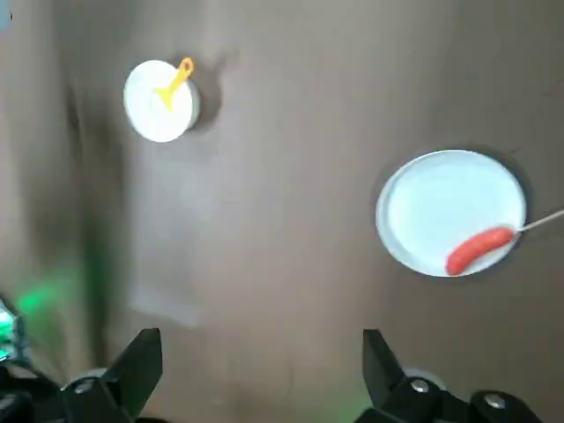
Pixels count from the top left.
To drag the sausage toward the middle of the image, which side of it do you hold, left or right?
Left.
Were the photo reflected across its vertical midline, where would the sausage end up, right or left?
Left.
